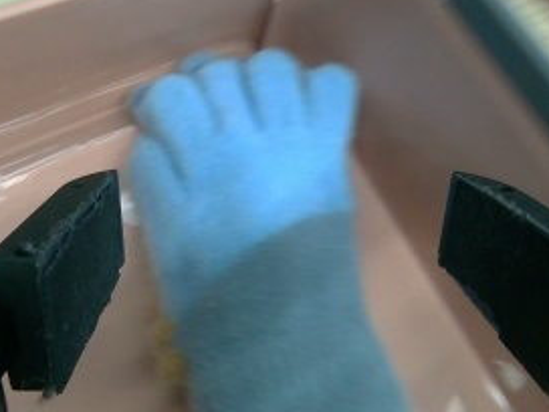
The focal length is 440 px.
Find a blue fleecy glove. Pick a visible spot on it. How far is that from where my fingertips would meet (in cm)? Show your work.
Where the fingertips would meet: at (281, 198), depth ≈ 11.4 cm
Blue fleecy glove: at (243, 182), depth ≈ 14.6 cm
Ahead = object depth - fingertip depth = 14.6 - 11.4 = 3.2 cm
Right of the fingertips ≈ -1.0 cm
Down from the fingertips ≈ -0.3 cm
Distance = √(ahead² + right² + down²) = √(3.2² + (-1.0)² + (-0.3)²) = 3.4 cm
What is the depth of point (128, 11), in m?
0.147
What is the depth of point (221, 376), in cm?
12.3
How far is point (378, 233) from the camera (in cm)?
17.5
